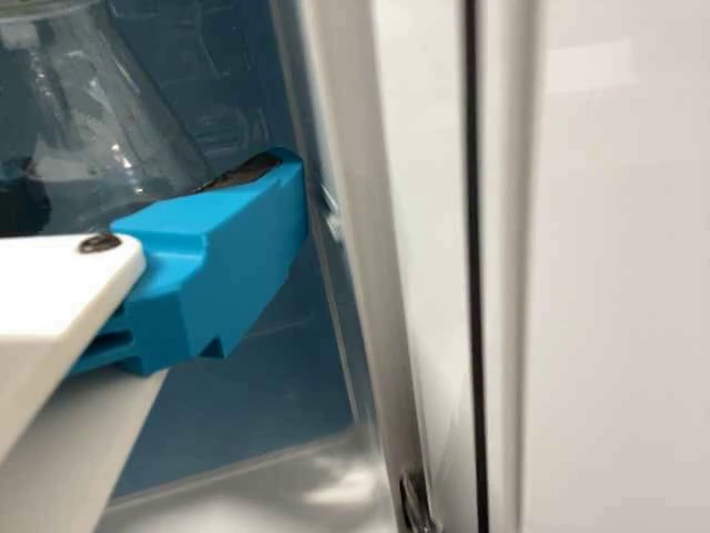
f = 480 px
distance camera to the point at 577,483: 5.2 inches
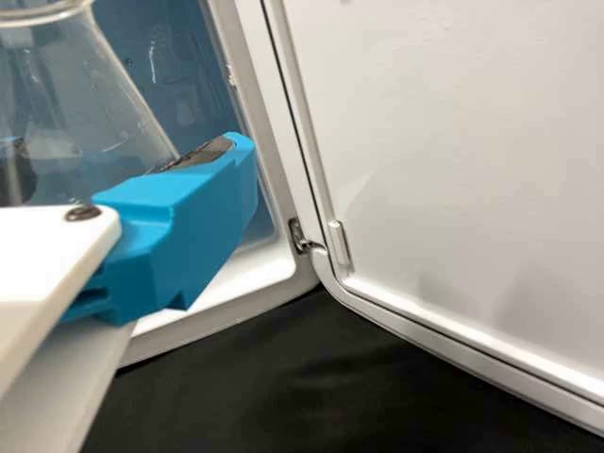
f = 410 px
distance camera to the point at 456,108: 7.0 inches
